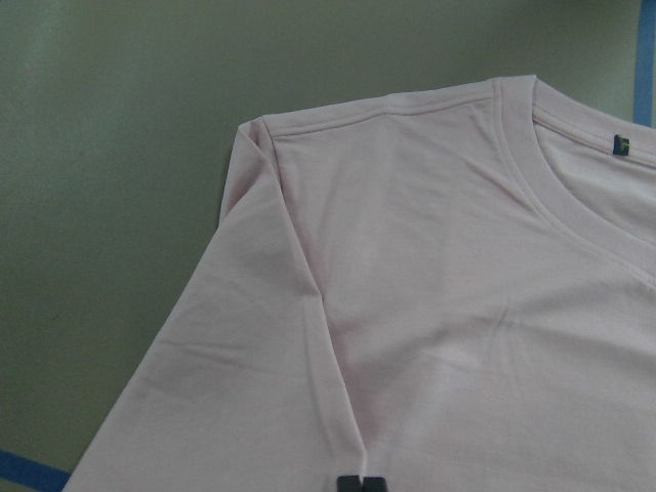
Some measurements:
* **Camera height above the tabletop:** 9 inches.
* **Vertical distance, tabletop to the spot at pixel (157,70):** 0 inches.
